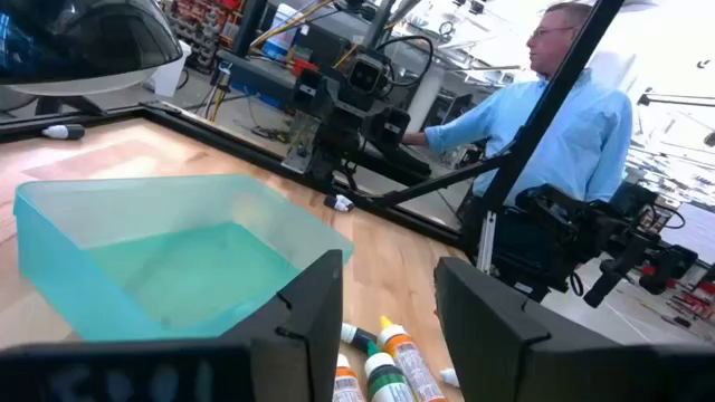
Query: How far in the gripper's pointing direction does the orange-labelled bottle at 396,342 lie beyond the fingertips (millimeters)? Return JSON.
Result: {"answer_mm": 178}
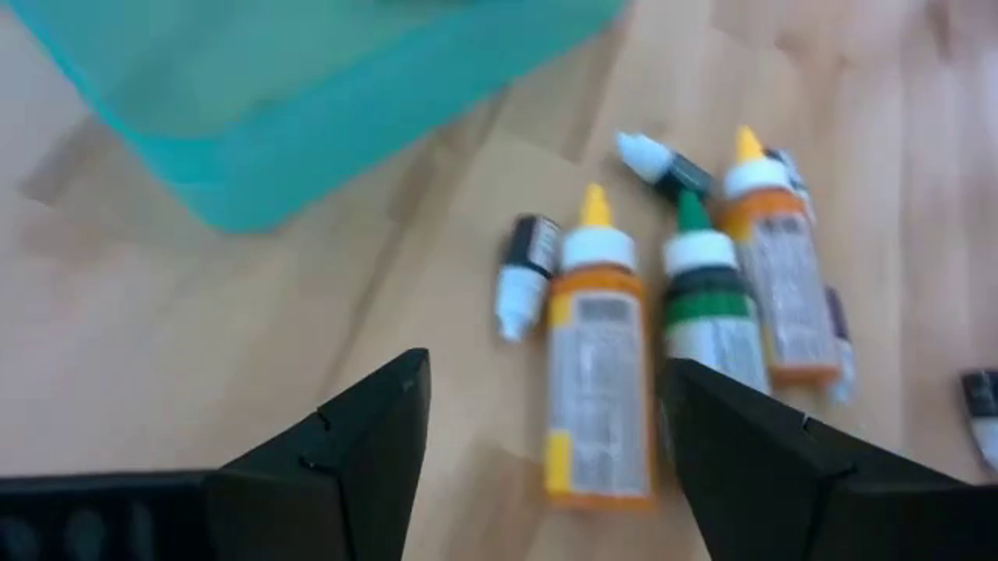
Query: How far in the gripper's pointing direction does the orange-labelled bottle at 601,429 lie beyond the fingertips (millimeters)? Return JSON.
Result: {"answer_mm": 36}
